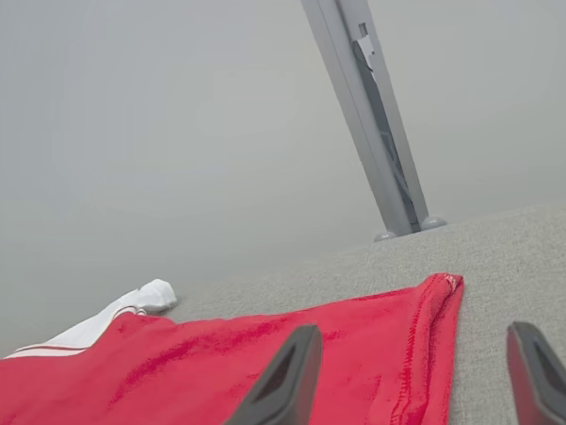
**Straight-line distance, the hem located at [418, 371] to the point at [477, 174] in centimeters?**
48.9 centimeters

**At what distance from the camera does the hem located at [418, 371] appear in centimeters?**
19.7 centimeters

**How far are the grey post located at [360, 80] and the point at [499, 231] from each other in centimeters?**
36.7 centimeters

